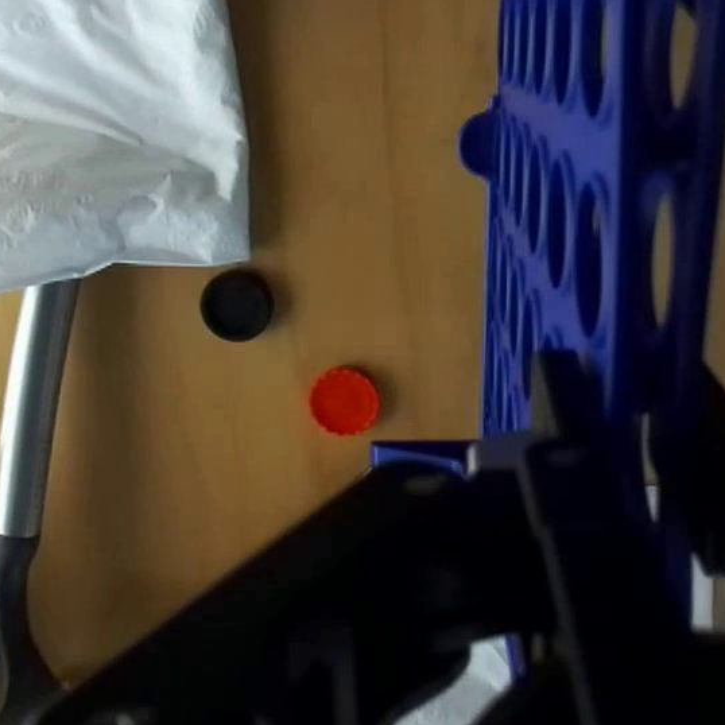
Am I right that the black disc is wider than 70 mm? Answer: No.
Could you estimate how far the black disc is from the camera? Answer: About 419 mm.
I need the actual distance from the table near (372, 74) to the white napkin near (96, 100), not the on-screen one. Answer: About 113 mm.
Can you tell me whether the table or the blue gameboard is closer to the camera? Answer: The blue gameboard.
